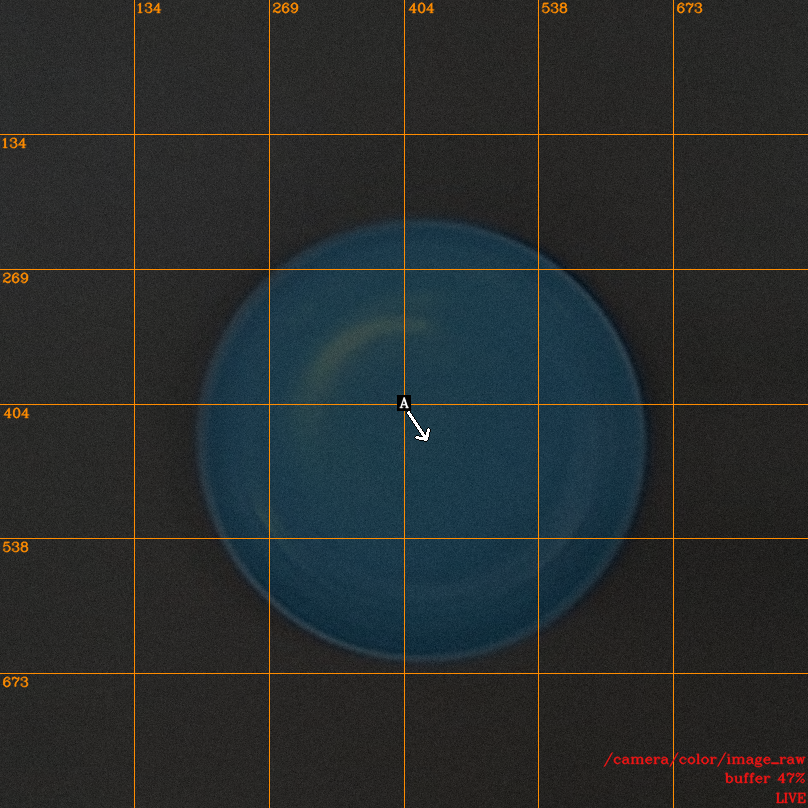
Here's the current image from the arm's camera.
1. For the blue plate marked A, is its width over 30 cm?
No
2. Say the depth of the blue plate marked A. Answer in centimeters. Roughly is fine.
Close to 62 cm.
